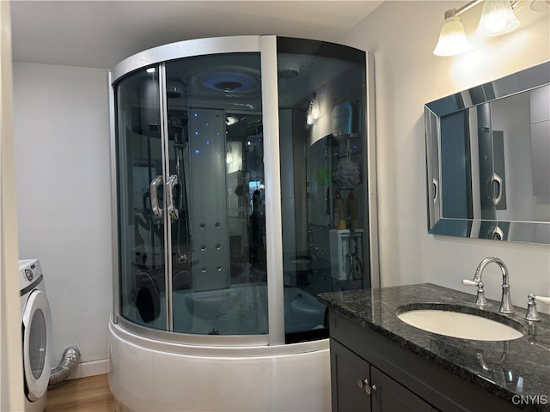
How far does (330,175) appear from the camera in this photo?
6.89 ft

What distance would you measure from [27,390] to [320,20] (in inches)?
100

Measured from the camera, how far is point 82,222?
2.81 meters

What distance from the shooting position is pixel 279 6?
79.6 inches

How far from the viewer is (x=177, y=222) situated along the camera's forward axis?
212 cm

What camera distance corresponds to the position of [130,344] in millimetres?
2135

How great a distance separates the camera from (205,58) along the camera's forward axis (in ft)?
6.62

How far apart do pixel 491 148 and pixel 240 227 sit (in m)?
1.26

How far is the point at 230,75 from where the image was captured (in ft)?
6.64

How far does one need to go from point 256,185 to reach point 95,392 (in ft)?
6.21

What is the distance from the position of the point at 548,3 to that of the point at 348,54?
1.02 meters

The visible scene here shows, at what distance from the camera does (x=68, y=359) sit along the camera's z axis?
2.70 meters

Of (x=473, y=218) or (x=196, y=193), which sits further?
(x=196, y=193)

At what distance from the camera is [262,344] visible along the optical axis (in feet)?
6.37

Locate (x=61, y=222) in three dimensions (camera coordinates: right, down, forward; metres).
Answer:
(-1.56, 0.12, 2.77)

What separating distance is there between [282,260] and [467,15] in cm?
136

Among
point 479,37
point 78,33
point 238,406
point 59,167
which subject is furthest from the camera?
point 59,167

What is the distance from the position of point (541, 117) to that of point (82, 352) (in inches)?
124

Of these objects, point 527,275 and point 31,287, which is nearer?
point 527,275

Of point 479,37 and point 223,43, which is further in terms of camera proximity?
point 223,43

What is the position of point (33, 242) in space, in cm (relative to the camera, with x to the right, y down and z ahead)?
(-174, 26, 272)

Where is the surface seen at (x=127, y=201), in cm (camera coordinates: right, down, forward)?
(-91, -3, 234)

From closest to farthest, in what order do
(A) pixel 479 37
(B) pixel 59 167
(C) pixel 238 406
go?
(A) pixel 479 37 < (C) pixel 238 406 < (B) pixel 59 167
